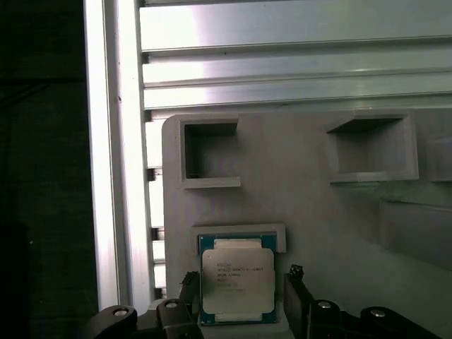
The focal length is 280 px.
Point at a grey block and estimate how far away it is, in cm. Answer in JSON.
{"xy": [414, 229], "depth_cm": 15.3}
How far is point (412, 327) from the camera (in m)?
0.10
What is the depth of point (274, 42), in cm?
19.3
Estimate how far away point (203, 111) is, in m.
0.19
